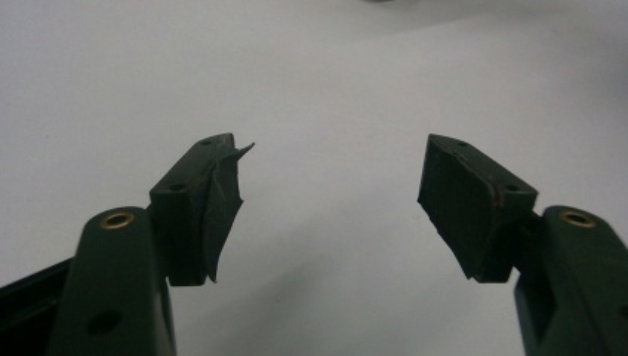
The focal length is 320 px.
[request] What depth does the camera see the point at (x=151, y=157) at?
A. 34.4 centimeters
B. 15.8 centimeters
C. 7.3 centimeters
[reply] B. 15.8 centimeters
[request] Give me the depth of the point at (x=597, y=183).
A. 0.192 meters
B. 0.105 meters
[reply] A. 0.192 meters
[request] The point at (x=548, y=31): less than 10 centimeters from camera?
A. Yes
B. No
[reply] B. No
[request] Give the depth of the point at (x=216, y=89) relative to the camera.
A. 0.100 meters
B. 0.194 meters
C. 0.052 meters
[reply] B. 0.194 meters
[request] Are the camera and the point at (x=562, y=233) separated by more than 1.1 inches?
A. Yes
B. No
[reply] A. Yes
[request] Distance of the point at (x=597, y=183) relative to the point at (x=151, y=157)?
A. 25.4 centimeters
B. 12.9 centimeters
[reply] A. 25.4 centimeters
